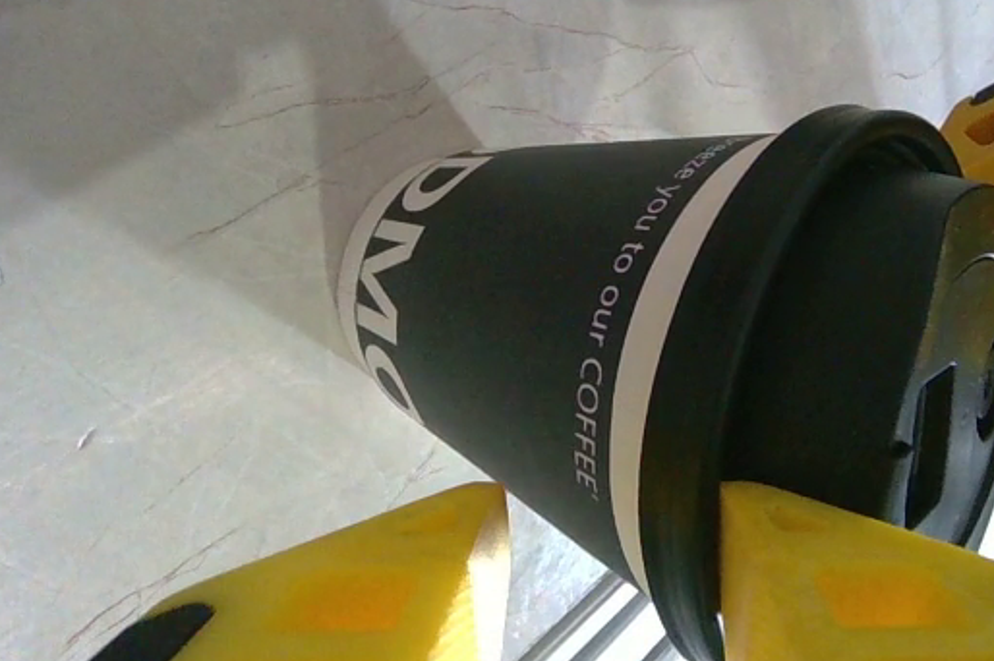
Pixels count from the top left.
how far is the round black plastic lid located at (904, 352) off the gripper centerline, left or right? That's 3.4 cm to the right.
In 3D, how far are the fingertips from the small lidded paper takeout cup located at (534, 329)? 3.1 cm, roughly.
